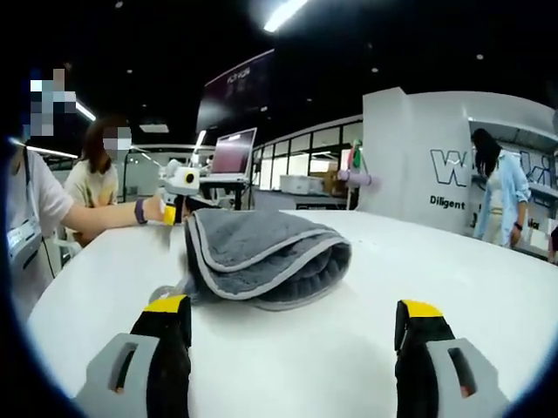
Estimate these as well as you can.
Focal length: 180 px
dist point column 248, row 224 to point column 171, row 245?
a) 1544 mm b) 194 mm c) 773 mm d) 387 mm
b

Please give distance of point column 412, row 211 from point column 445, row 180.
a) 1435 mm b) 304 mm c) 661 mm
c

If I'm looking through this camera, how far away is point column 369, row 199?
a) 1165 mm b) 2560 mm
b

